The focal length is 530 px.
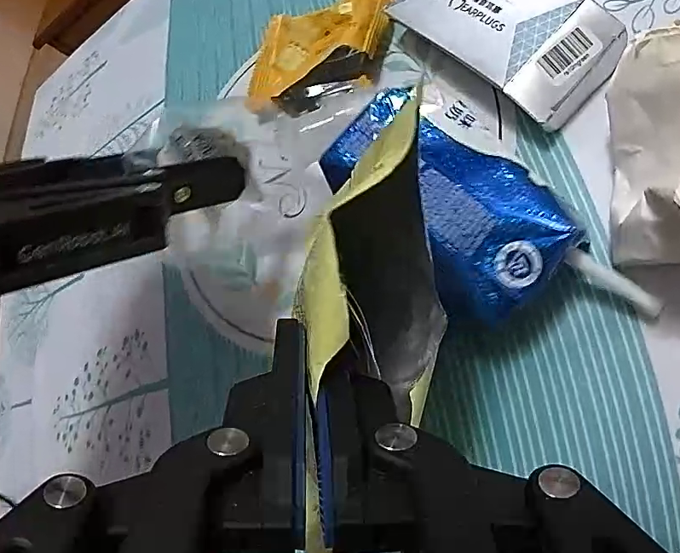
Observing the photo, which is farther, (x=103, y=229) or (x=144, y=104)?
(x=144, y=104)

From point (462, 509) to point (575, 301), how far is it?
0.470ft

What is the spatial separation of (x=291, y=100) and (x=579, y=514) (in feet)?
0.850

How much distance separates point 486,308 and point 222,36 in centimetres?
30.9

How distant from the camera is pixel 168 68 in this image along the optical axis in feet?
1.302

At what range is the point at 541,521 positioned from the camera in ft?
0.225

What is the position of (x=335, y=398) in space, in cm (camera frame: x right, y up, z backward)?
(-0.1, -2.3, -9.9)

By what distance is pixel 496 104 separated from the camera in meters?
0.231

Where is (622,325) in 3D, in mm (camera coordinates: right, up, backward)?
(107, -22, -179)

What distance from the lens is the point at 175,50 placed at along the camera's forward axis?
400 mm

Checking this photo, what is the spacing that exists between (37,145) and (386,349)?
53.6 centimetres

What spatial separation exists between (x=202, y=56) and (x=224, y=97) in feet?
0.225

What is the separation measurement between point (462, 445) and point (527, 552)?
132mm

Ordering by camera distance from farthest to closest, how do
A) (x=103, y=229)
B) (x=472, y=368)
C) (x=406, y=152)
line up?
(x=472, y=368)
(x=103, y=229)
(x=406, y=152)

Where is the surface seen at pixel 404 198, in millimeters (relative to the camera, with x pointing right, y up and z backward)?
(14, 16, -109)

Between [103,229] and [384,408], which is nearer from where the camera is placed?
[384,408]

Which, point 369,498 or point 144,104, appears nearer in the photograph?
point 369,498

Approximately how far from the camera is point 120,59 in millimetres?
450

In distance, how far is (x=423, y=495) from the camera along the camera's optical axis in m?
0.073

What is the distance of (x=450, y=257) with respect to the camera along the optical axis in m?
0.179

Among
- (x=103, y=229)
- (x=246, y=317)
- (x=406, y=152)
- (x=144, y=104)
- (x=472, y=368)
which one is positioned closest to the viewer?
(x=406, y=152)

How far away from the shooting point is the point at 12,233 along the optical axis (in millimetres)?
120

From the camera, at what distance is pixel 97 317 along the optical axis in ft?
1.124
